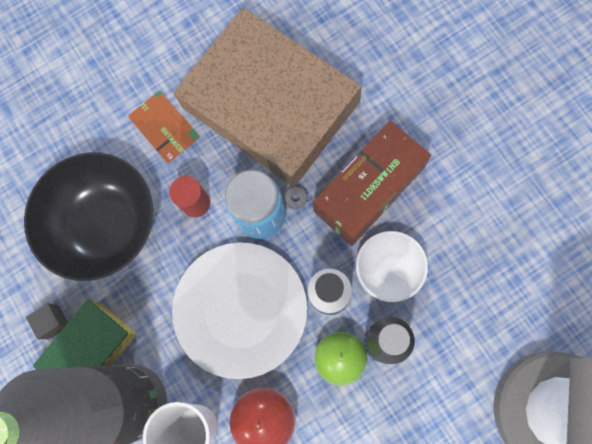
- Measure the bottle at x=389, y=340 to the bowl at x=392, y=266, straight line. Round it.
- 15 cm
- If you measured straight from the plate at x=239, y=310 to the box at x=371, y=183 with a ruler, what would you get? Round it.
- 22 cm
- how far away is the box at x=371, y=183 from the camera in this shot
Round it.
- 72 cm
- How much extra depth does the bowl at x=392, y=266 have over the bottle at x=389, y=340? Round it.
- 13 cm
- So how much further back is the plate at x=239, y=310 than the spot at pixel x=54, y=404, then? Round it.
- 26 cm
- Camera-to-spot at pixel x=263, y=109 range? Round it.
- 75 cm
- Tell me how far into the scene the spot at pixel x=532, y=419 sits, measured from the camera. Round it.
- 66 cm
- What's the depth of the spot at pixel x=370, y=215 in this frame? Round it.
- 71 cm
